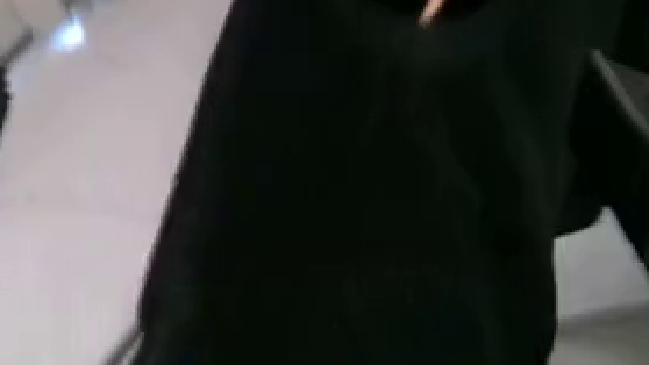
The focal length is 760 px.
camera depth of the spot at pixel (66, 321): 1.28 metres
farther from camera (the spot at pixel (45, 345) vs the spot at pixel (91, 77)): The spot at pixel (91, 77)
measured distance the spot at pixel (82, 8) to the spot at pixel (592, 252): 1.15 metres
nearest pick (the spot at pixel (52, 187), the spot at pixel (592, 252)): The spot at pixel (592, 252)
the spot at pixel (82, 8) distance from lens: 1.62 metres
